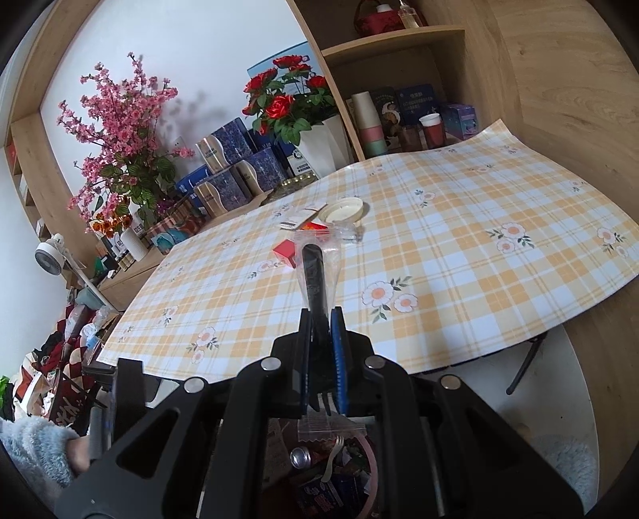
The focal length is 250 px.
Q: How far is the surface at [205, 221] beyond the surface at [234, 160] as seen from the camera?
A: 163 mm
